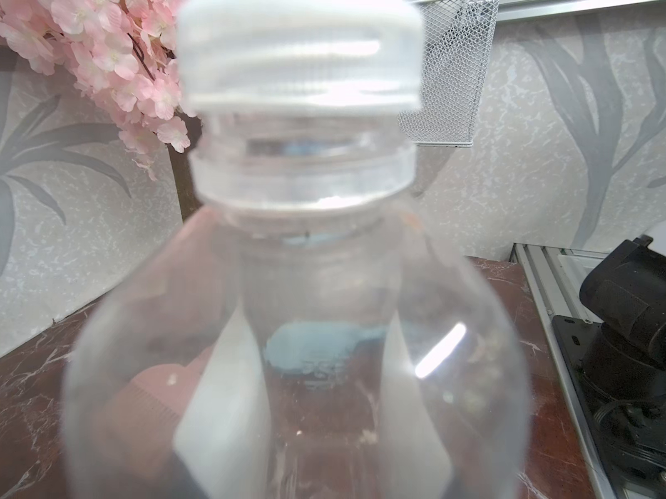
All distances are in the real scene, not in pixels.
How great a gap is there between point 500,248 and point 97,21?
708 millimetres

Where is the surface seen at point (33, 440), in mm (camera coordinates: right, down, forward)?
(-327, 194, 284)

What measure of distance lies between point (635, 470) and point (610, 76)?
493 millimetres

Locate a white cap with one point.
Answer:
[299,56]

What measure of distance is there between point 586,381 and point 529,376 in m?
0.050

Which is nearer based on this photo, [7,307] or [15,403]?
[15,403]

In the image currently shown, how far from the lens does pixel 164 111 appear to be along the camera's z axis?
0.319 m

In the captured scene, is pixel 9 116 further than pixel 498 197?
No

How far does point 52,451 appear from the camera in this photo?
0.903 ft

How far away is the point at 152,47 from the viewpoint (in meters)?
0.312

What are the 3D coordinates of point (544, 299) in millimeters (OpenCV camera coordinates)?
(329, 73, 457)

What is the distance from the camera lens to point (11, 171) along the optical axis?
0.397 meters

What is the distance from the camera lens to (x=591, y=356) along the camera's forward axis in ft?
1.038

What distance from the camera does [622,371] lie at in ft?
0.946

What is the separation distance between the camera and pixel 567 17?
1.420 feet

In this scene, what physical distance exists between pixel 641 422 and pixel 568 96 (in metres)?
0.439

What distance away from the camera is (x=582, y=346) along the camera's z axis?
365 mm

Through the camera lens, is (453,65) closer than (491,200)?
Yes
